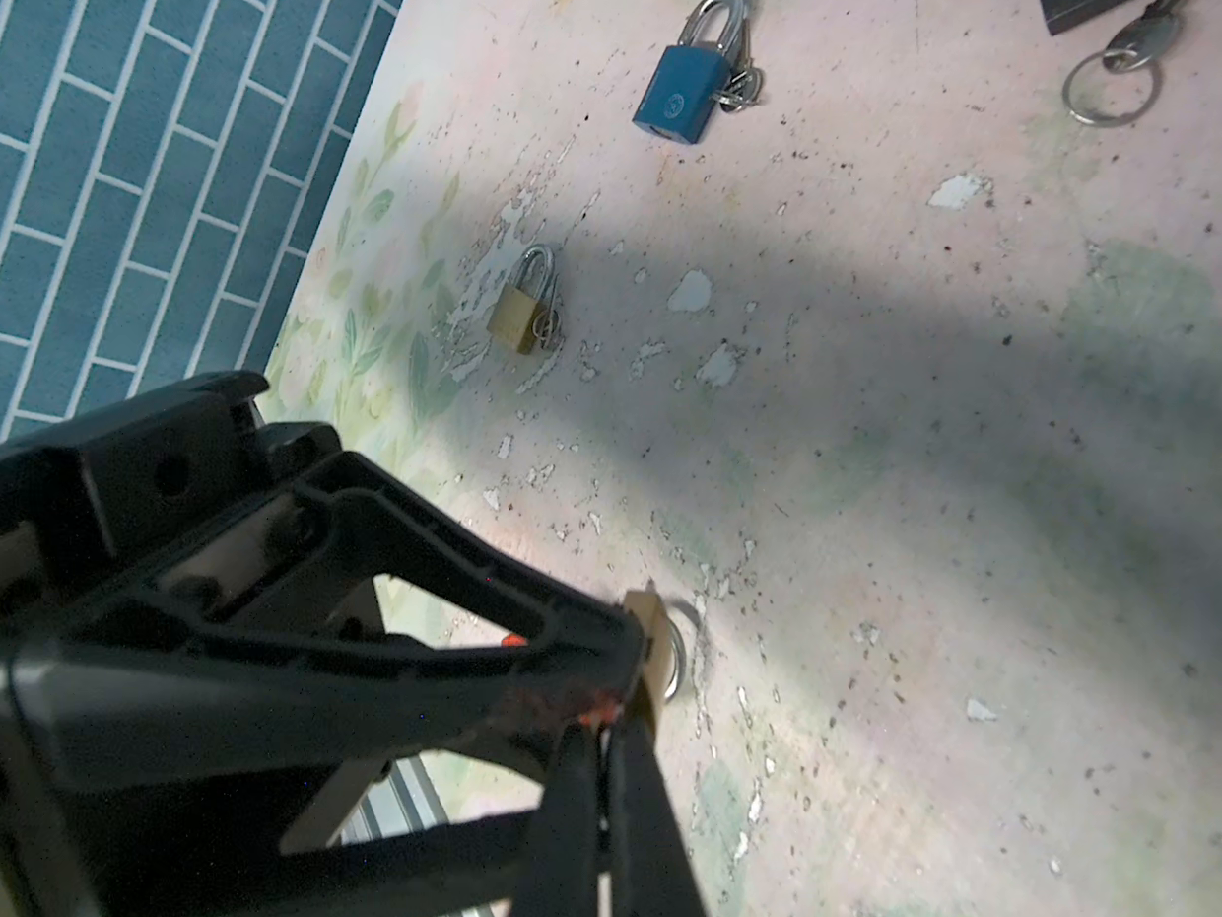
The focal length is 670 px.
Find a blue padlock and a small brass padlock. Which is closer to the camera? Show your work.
Blue padlock: at (701, 74), depth ~ 28.0 cm
Small brass padlock: at (523, 320), depth ~ 33.8 cm
Compare the depths: 28.0 < 33.8
Closer to the camera: blue padlock
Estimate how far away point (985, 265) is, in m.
0.193
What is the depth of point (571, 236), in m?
0.340
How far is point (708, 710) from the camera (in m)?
0.223
